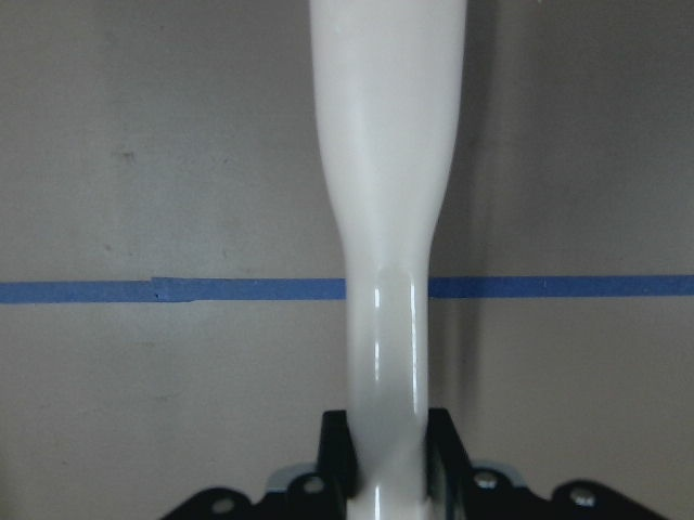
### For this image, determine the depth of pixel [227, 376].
around 228 millimeters

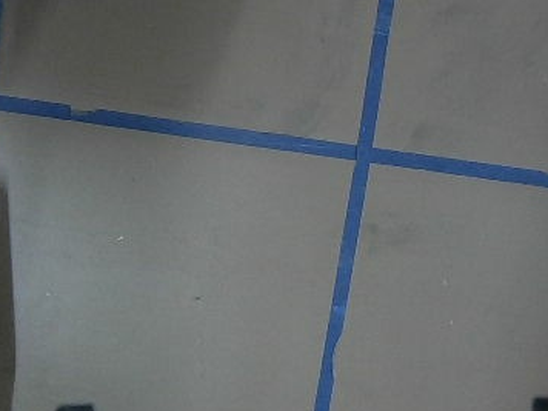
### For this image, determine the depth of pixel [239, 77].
around 446 millimeters

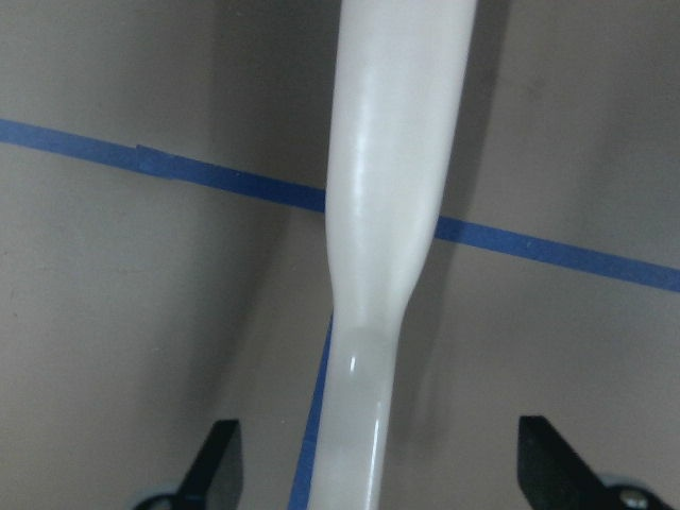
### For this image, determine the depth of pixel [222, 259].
around 219 millimeters

